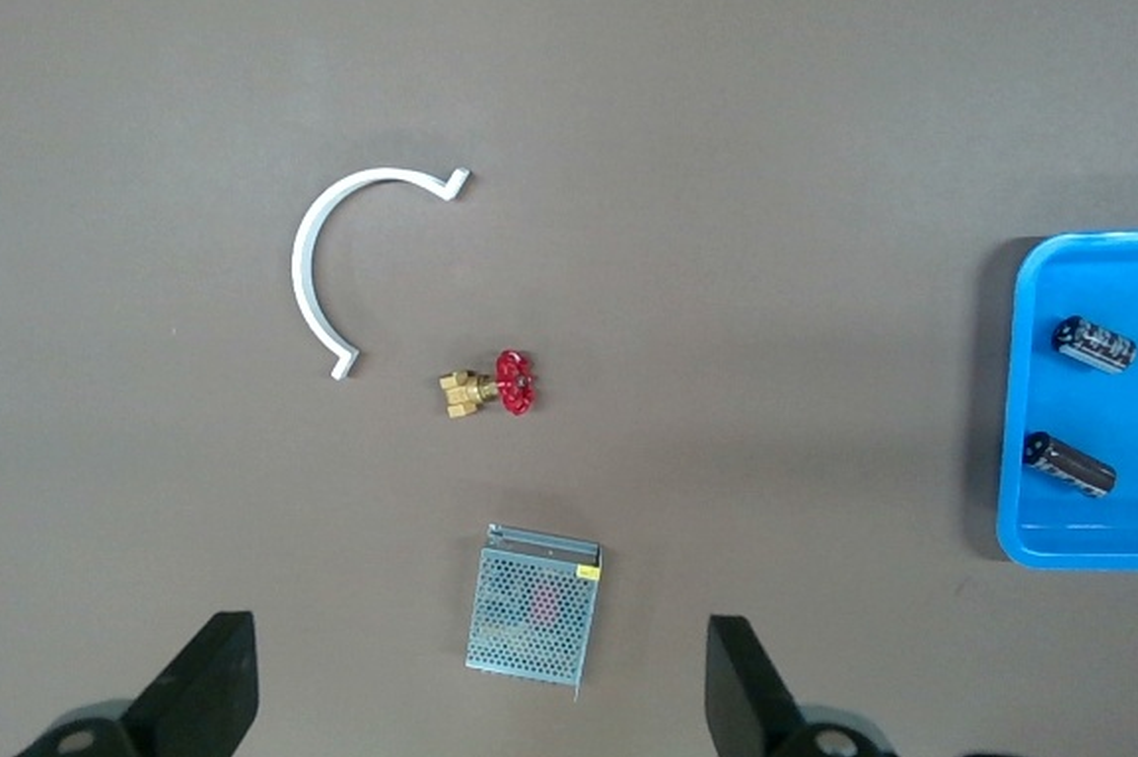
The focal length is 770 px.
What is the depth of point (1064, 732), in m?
0.653
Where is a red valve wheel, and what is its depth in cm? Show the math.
Location: (515, 381)
Opposite edges: (515, 351), (515, 414)
Apparent span = 414 - 351 = 63 px
True span ≈ 5.0 cm
Depth = focal length * true span / apparent span = 770 * 5.0 / 63 = 61.1 cm
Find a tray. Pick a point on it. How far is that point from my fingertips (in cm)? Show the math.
Where the fingertips would meet: pixel (481, 658), depth ≈ 16.4 cm
Tray: pixel (1095, 276), depth ≈ 58.7 cm
Forward = object depth - fingertip depth = 58.7 - 16.4 = 42.3 cm
Right of the fingertips ≈ 45.0 cm
Down from the fingertips ≈ -13.4 cm
Total distance = sqrt(forward^2 + right^2 + down^2) = sqrt(42.3^2 + 45.0^2 + (-13.4)^2) = 63.2 cm
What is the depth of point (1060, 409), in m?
0.606
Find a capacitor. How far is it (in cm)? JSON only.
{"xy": [1046, 454], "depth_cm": 59.1}
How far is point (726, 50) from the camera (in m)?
0.586
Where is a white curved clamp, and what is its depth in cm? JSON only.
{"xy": [306, 241], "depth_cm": 61.9}
